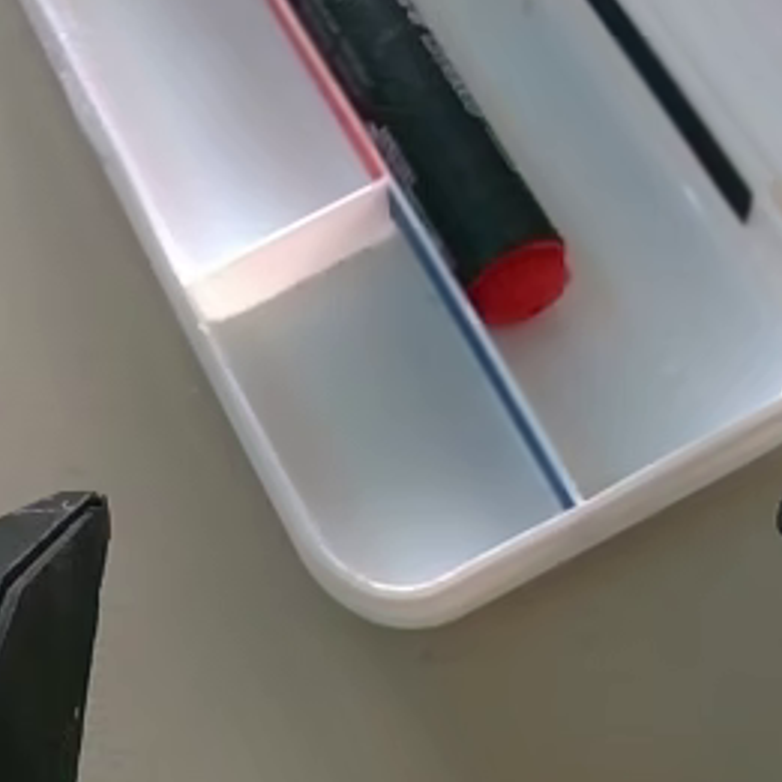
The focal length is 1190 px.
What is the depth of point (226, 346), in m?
0.194
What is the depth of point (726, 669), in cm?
17.2
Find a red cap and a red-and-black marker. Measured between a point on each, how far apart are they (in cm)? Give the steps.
Red cap: at (522, 286), depth ≈ 18.1 cm
Red-and-black marker: at (441, 151), depth ≈ 18.1 cm
Offset in the image plane ≈ 2.4 cm
Depth offset = 18.1 - 18.1 = 0.0 cm
Total distance = √(offset in the image plane² + depth offset²) = √(2.4² + 0.0²) = 2.4 cm
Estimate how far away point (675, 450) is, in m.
0.172
